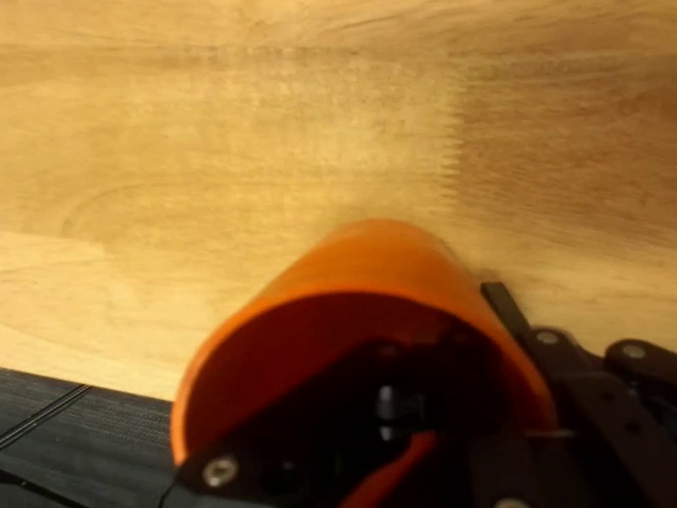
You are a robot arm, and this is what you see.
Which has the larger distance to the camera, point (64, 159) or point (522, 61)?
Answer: Point (64, 159) sits farther back.
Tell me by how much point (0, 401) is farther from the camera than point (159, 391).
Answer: Estimated 1.198 m.
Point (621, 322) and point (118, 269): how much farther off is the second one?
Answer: I'd say 0.063 m.
